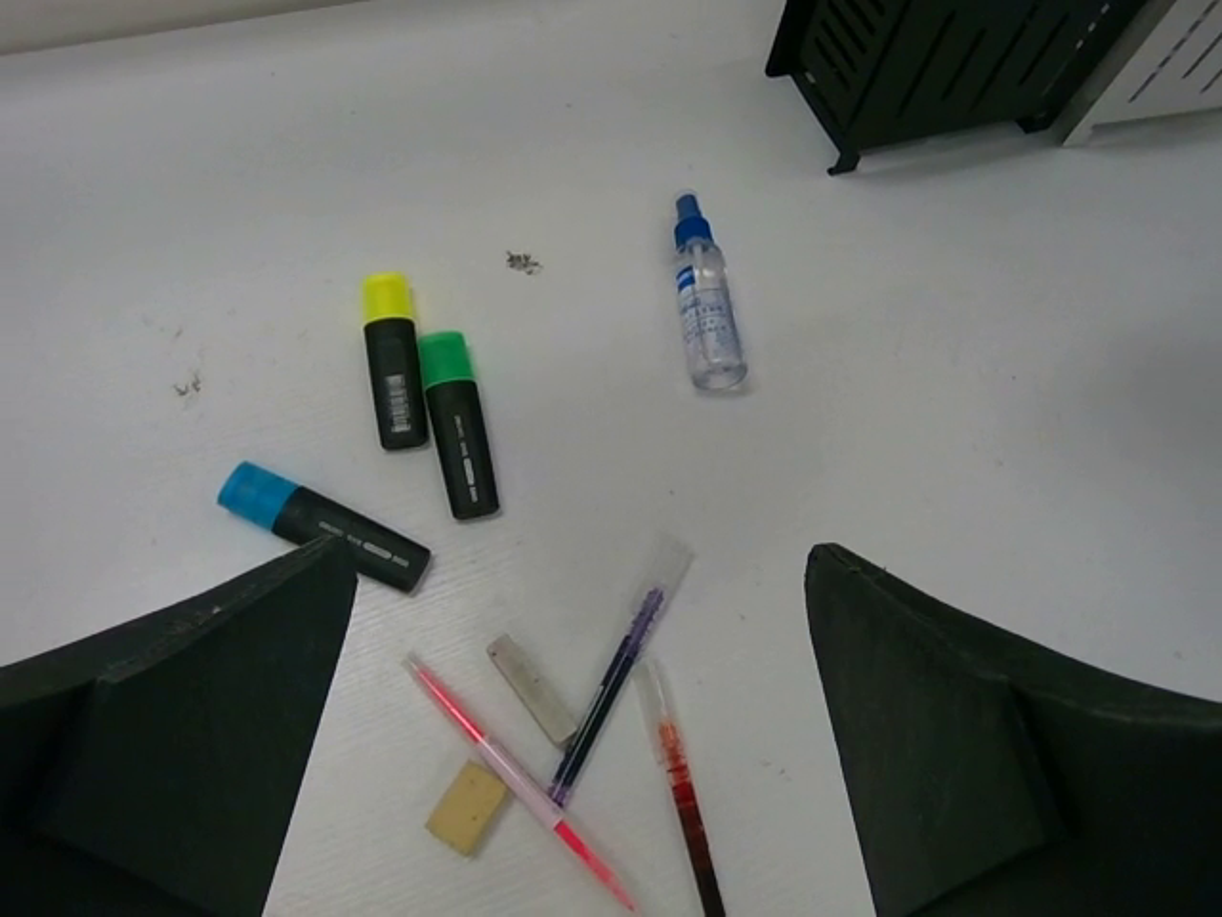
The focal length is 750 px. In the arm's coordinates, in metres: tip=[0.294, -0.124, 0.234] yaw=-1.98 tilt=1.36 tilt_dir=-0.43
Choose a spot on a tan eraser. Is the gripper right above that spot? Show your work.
Tan eraser: pixel (461, 820)
Spot straight below the gripper: (544, 716)
Gap right in the image ≈ -0.033 m
Gap up in the image ≈ -0.043 m
Image right, in the arm's axes = (cos(yaw), sin(yaw)) = (cos(-1.98), sin(-1.98)) = (-0.398, -0.917)
Image up, in the arm's axes = (-sin(yaw), cos(yaw)) = (0.917, -0.398)
Move = gap right × image right + gap up × image up = -0.033 × (-0.398, -0.917) + (-0.043) × (0.917, -0.398) = (-0.026, 0.047) m
Target = tip + move = (0.294, -0.124) + (-0.026, 0.047) = (0.268, -0.077) m
Distance to move = √((-0.026)² + 0.047²) = 0.054 m
Lined up (within 0.02 m)? 0.054 ≥ 0.02, so no
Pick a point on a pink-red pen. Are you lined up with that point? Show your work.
Pink-red pen: pixel (499, 759)
Spot straight below the gripper: (544, 716)
Gap right in the image ≈ -0.018 m
Gap up in the image ≈ -0.018 m
Image right, in the arm's axes = (cos(yaw), sin(yaw)) = (cos(-1.98), sin(-1.98)) = (-0.398, -0.917)
Image up, in the arm's axes = (-sin(yaw), cos(yaw)) = (0.917, -0.398)
Move = gap right × image right + gap up × image up = -0.018 × (-0.398, -0.917) + (-0.018) × (0.917, -0.398) = (-0.009, 0.024) m
Target = tip + move = (0.294, -0.124) + (-0.009, 0.024) = (0.285, -0.100) m
Distance to move = √((-0.009)² + 0.024²) = 0.026 m
Lined up (within 0.02 m)? 0.026 ≥ 0.02, so no
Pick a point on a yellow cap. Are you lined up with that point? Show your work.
Yellow cap: pixel (388, 295)
Spot straight below the gripper: (544, 716)
Gap right in the image ≈ -0.096 m
Gap up in the image ≈ 0.222 m
Image right, in the arm's axes = (cos(yaw), sin(yaw)) = (cos(-1.98), sin(-1.98)) = (-0.398, -0.917)
Image up, in the arm's axes = (-sin(yaw), cos(yaw)) = (0.917, -0.398)
Move = gap right × image right + gap up × image up = -0.096 × (-0.398, -0.917) + 0.222 × (0.917, -0.398) = (0.242, 0.000) m
Target = tip + move = (0.294, -0.124) + (0.242, 0.000) = (0.536, -0.124) m
Distance to move = √(0.242² + 0.000²) = 0.242 m
Lined up (within 0.02 m)? 0.242 ≥ 0.02, so no
